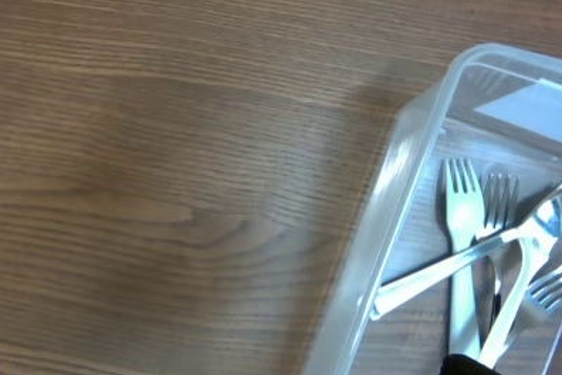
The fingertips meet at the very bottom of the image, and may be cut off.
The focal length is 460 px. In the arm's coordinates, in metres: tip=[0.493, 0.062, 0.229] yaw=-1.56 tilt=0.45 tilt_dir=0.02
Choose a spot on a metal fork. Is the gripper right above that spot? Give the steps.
Metal fork: at (555, 289)
Going straight down, the gripper lands at: (215, 252)
Error right in the image ≈ 0.242 m
Error up in the image ≈ -0.025 m
Image right, in the arm's axes = (cos(yaw), sin(yaw)) = (cos(-1.56), sin(-1.56)) = (0.011, -1.000)
Image up, in the arm's axes = (-sin(yaw), cos(yaw)) = (1.000, 0.011)
Move = error right × image right + error up × image up = 0.242 × (0.011, -1.000) + (-0.025) × (1.000, 0.011) = (-0.022, -0.242) m
Target = tip + move = (0.493, 0.062) + (-0.022, -0.242) = (0.471, -0.180) m
Distance to move = √((-0.022)² + (-0.242)²) = 0.243 m
Lined up (within 0.02 m)? 0.243 ≥ 0.02, so no
